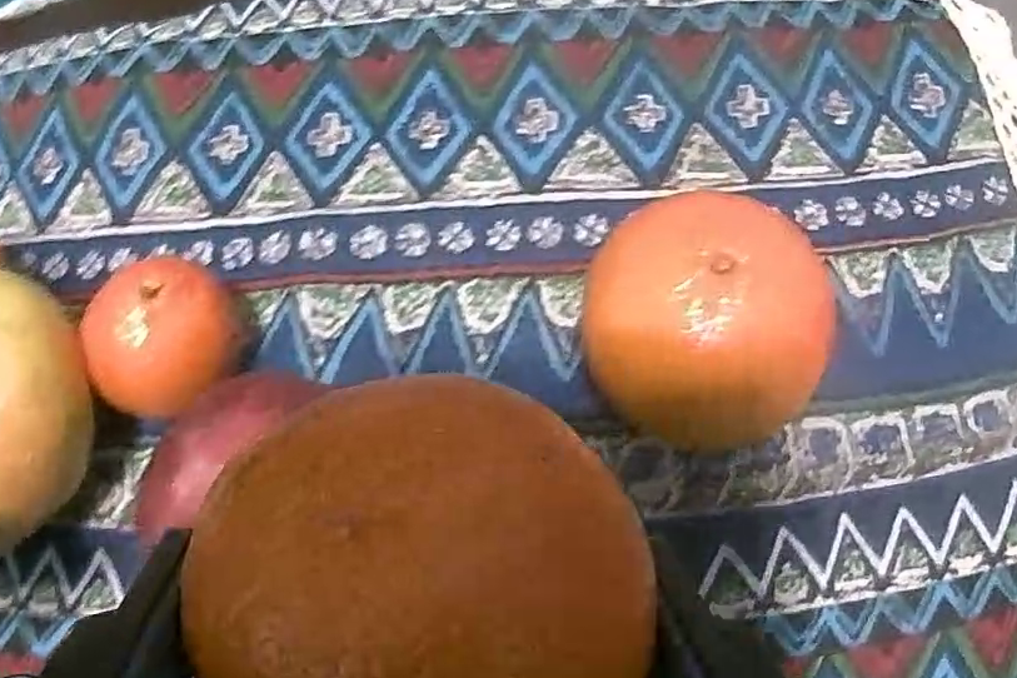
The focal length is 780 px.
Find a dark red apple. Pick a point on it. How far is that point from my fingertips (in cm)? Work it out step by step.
Where the fingertips would meet: pixel (417, 565), depth ≈ 12.9 cm
Dark red apple: pixel (239, 409), depth ≈ 16.8 cm
Ahead = object depth - fingertip depth = 16.8 - 12.9 = 3.9 cm
Right of the fingertips ≈ -3.9 cm
Down from the fingertips ≈ -2.4 cm
Distance = sqrt(ahead^2 + right^2 + down^2) = sqrt(3.9^2 + (-3.9)^2 + (-2.4)^2) = 6.0 cm
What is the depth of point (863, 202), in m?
0.215
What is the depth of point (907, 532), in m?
0.171
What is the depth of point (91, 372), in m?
0.204
